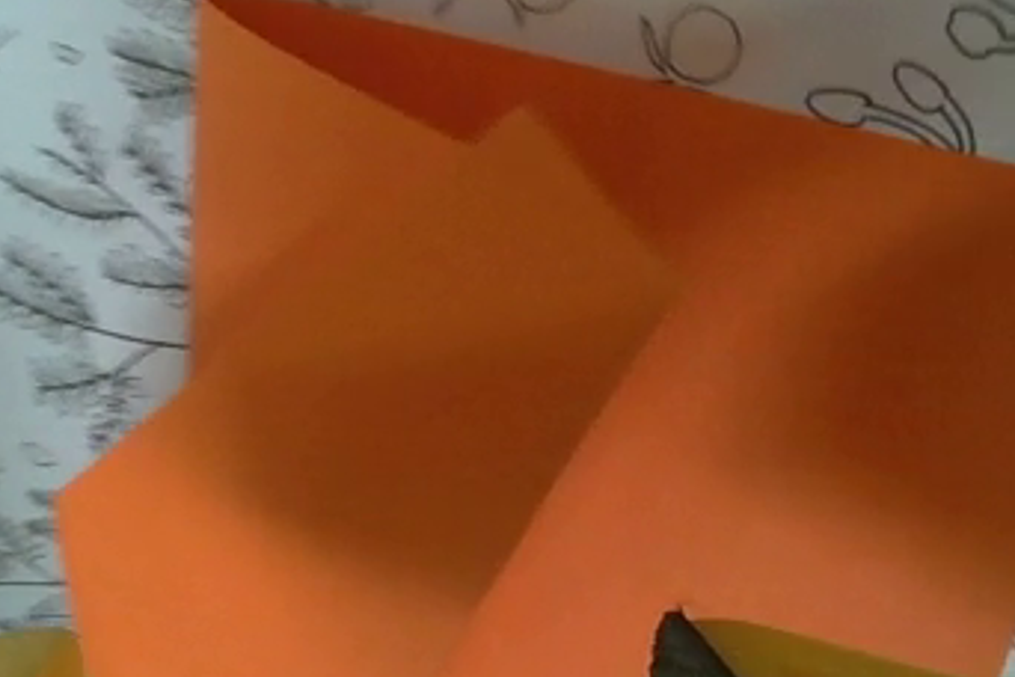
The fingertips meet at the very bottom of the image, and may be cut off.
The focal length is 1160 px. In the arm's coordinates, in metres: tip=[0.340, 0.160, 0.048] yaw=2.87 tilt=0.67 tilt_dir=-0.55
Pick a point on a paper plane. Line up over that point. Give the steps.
Paper plane: at (595, 384)
Spot straight below the gripper: (572, 510)
Offset right in the picture ≈ 0.006 m
Offset up in the picture ≈ 0.018 m
Picture right, in the arm's axes = (cos(yaw), sin(yaw)) = (cos(2.87), sin(2.87)) = (-0.963, 0.268)
Picture up, in the arm's axes = (-sin(yaw), cos(yaw)) = (-0.268, -0.963)
Move = offset right * picture right + offset up * picture up = 0.006 * (-0.963, 0.268) + 0.018 * (-0.268, -0.963) = (-0.011, -0.016) m
Target = tip + move = (0.340, 0.160) + (-0.011, -0.016) = (0.329, 0.144) m
Length of the move = sqrt((-0.011)^2 + (-0.016)^2) = 0.019 m
Lined up already (within 0.02 m)? 0.019 < 0.02, so yes
